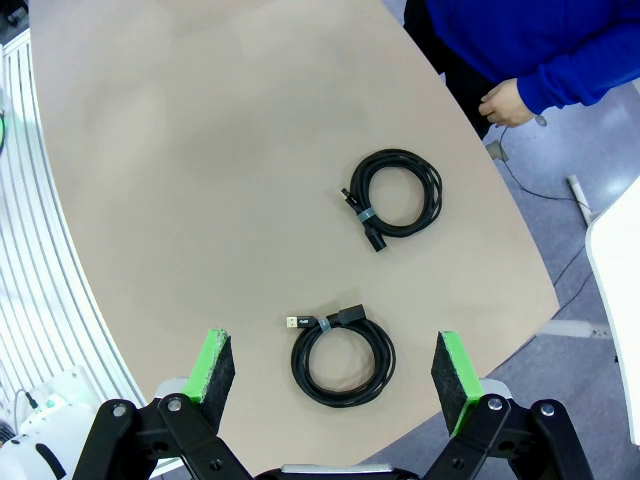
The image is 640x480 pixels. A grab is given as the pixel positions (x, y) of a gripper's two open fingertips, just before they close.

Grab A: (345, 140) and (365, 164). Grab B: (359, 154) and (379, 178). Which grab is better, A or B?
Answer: B

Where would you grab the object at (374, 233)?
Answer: [[359, 151], [382, 178]]

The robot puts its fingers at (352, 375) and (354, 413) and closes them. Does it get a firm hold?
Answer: Yes

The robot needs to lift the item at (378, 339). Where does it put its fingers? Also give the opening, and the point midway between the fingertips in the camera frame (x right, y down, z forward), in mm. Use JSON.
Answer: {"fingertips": [[356, 344], [378, 317]], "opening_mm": 44, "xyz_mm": [57, 103, 443]}

